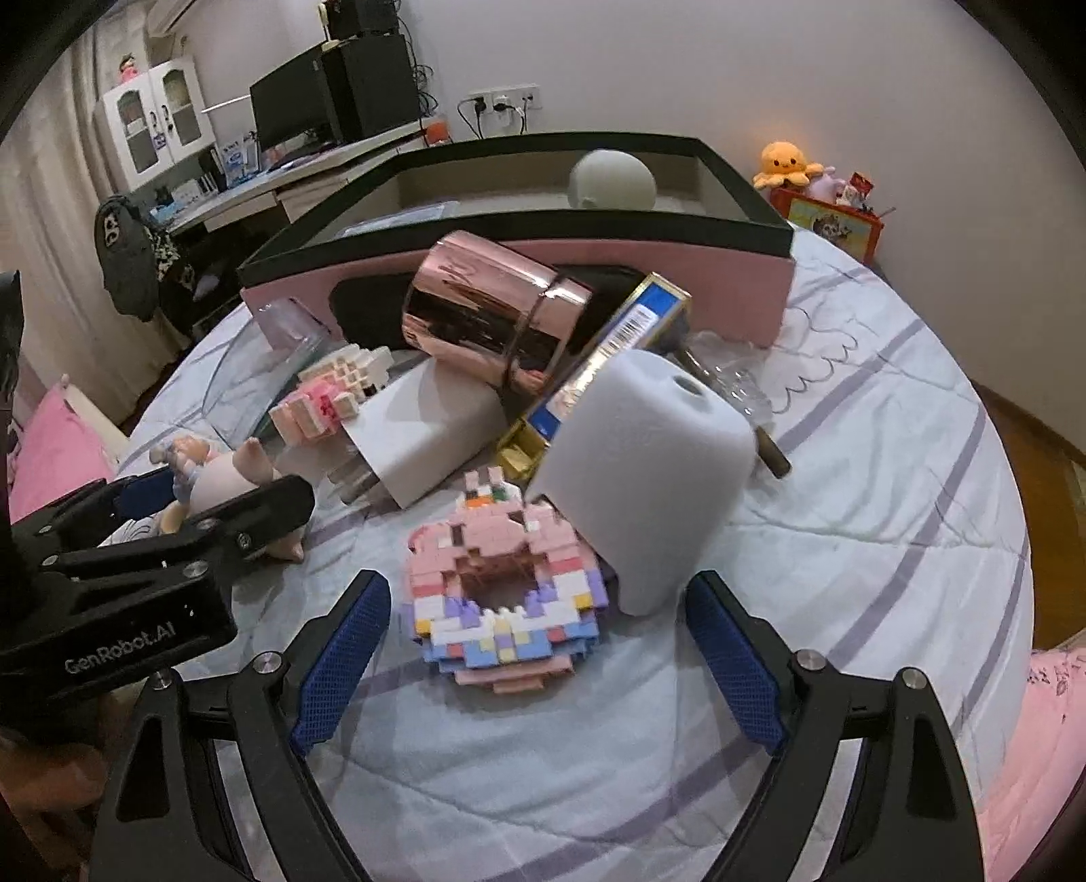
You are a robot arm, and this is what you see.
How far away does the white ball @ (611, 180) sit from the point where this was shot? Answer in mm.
155 millimeters.
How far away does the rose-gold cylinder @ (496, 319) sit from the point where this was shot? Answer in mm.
120 millimeters.
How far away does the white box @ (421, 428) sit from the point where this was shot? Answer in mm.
134 millimeters.
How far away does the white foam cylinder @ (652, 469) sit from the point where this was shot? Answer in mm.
89 millimeters.
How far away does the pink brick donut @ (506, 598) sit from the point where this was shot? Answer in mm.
103 millimeters.
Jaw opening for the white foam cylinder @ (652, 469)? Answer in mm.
47 millimeters.
